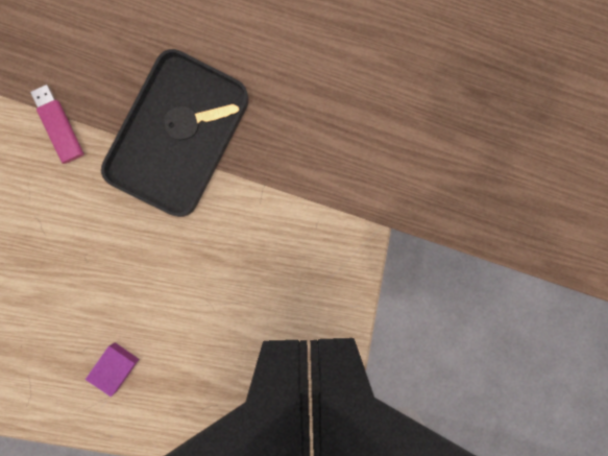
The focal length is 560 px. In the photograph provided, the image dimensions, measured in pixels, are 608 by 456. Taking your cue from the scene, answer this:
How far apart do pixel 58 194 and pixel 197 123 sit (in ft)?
0.352

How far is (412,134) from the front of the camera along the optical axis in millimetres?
392

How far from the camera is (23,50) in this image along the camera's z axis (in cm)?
38.6

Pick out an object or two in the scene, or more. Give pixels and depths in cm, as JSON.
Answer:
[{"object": "tray", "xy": [163, 157], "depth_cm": 38.4}, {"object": "block", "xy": [112, 368], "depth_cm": 37.2}, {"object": "key", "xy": [191, 120], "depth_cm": 38.1}, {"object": "plug", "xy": [56, 125], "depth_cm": 37.8}]

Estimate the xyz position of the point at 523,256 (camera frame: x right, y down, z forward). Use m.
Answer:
(0.155, 0.020, 0.392)

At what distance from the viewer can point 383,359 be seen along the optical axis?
1.299 meters

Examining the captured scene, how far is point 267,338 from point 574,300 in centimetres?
114.3

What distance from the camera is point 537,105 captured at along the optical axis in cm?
39.4

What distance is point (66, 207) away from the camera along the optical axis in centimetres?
38.7

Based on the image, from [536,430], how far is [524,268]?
3.572 feet

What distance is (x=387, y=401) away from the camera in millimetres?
1297

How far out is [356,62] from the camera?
0.392 metres

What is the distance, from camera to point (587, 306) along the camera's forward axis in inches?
51.72

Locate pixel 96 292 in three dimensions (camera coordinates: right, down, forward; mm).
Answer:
(-142, 44, 386)

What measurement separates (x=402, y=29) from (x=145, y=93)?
18.4cm
